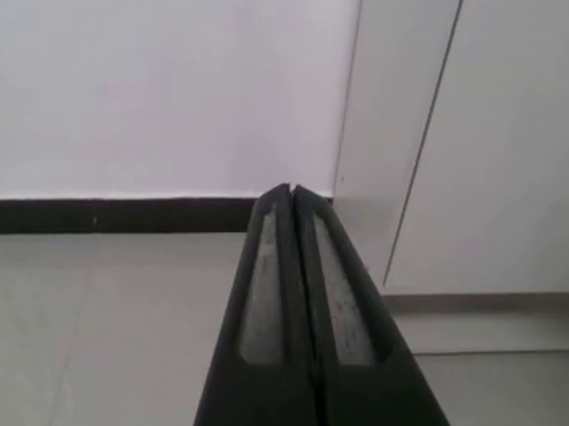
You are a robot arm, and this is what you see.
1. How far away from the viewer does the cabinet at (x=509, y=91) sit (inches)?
about 19.9 inches
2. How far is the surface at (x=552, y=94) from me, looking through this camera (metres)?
about 0.516 metres
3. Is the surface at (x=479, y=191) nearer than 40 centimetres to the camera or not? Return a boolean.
false
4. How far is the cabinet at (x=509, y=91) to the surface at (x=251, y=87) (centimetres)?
about 37.6 centimetres
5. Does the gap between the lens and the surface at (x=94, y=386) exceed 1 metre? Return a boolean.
false
